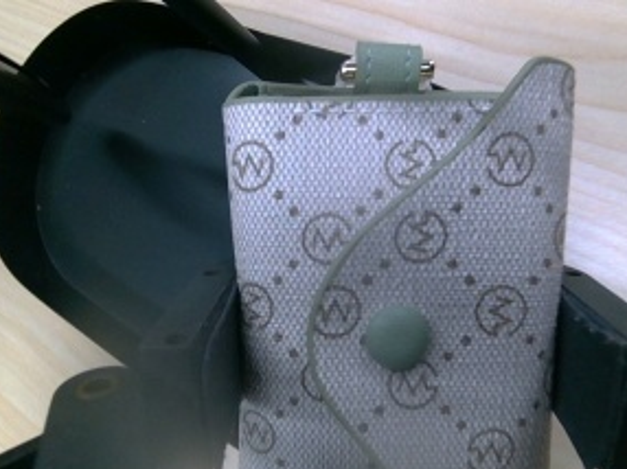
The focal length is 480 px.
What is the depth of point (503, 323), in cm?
7.7
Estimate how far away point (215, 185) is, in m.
0.230
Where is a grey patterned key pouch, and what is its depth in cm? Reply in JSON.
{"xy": [397, 180], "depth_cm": 7.4}
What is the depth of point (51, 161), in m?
0.275
